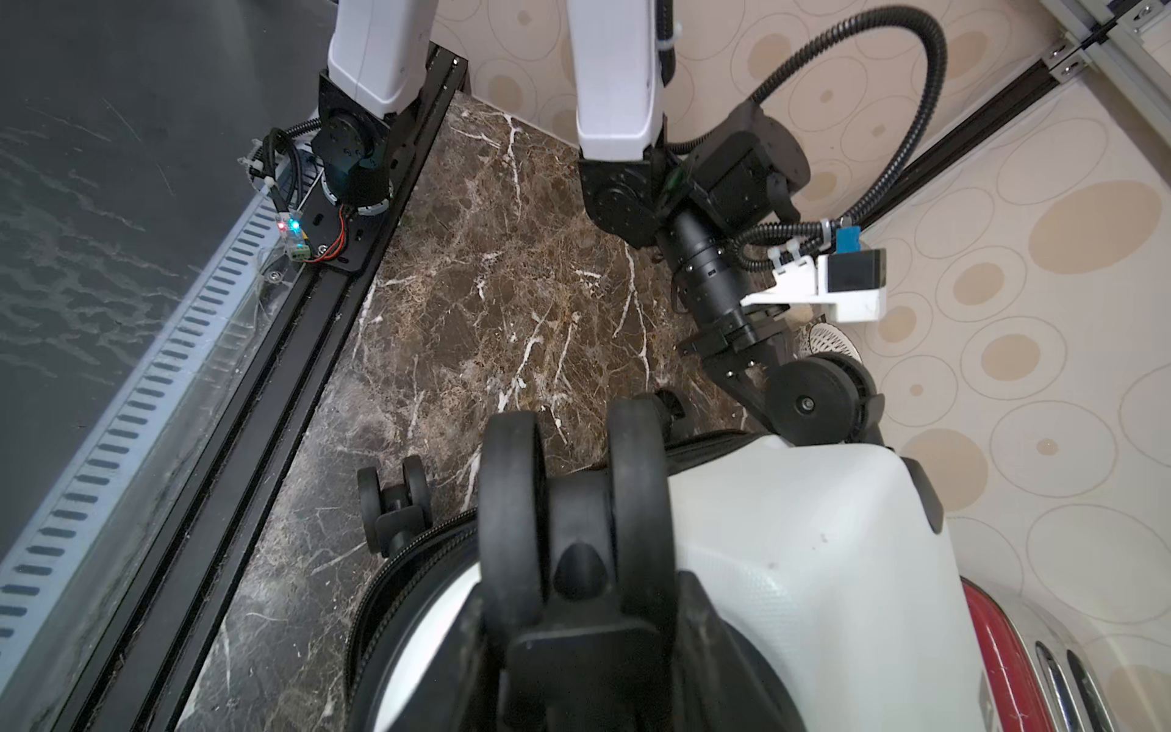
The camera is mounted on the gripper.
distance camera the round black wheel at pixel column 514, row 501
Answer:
Approximately 7.4 centimeters
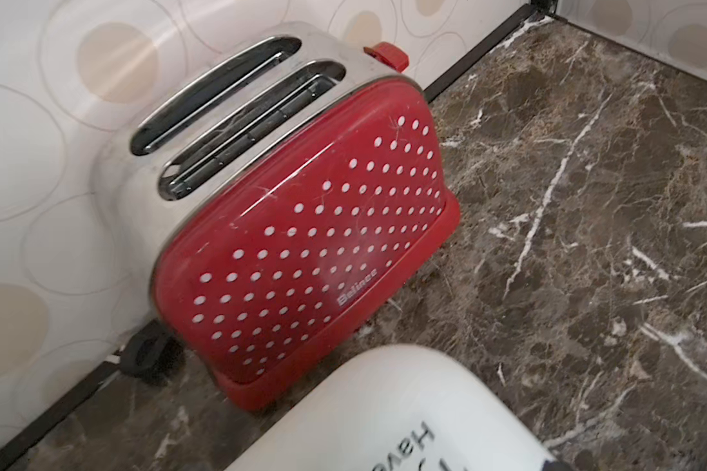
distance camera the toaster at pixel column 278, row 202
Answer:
Approximately 27.7 centimeters
